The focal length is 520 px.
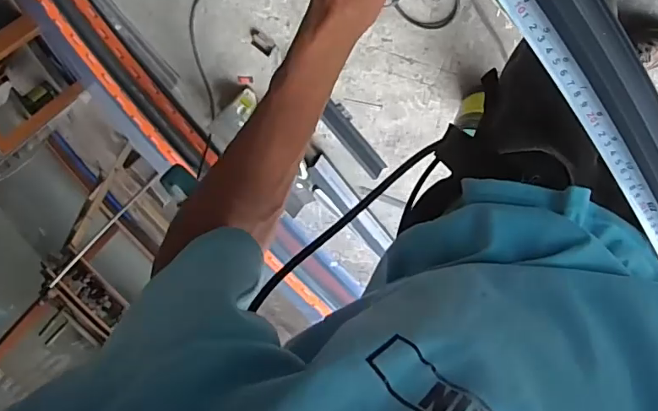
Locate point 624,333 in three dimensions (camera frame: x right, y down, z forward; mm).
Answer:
(180, 89, 280)

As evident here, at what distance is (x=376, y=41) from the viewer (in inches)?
52.98

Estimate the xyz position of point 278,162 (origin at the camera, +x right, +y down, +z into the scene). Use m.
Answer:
(-0.034, -0.029, 0.351)

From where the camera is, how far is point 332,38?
31.3 centimetres

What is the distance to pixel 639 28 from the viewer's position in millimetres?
944

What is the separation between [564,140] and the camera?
1.390ft

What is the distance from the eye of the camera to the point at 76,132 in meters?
2.653

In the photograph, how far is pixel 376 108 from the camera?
1.529m

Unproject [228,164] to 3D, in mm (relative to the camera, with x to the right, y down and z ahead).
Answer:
(-68, -27, 349)

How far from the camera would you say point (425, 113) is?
1438 mm

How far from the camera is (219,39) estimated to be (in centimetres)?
159.4

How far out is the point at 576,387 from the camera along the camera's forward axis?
0.236 m
